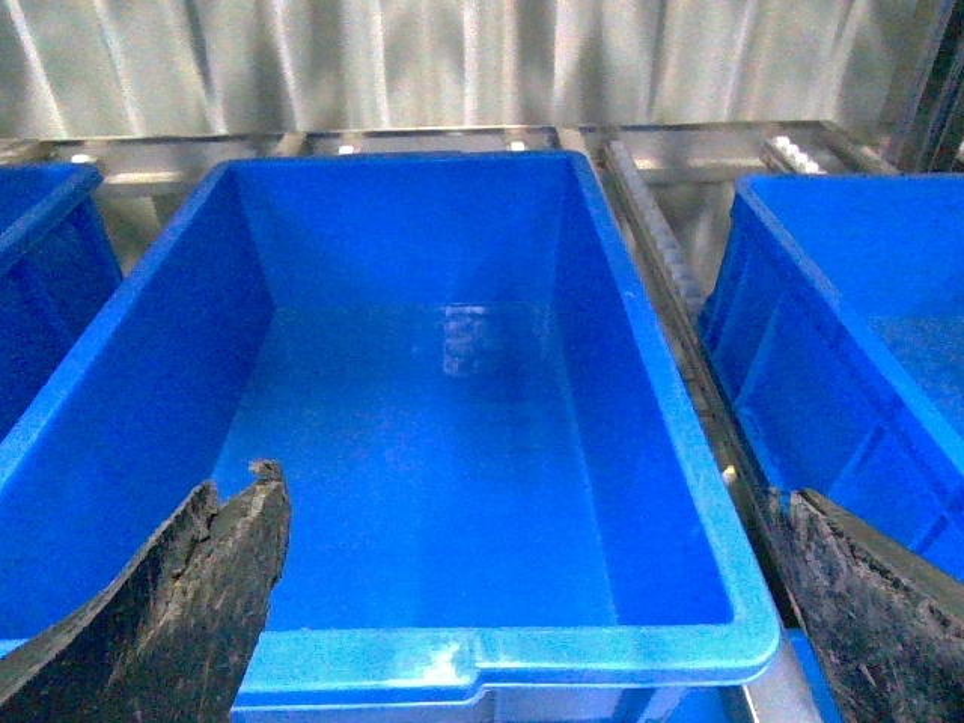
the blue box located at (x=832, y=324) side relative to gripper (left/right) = Right
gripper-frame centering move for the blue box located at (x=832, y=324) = 22.9 centimeters right and 10.7 centimeters down
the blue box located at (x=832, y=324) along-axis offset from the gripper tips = 29.2 centimeters
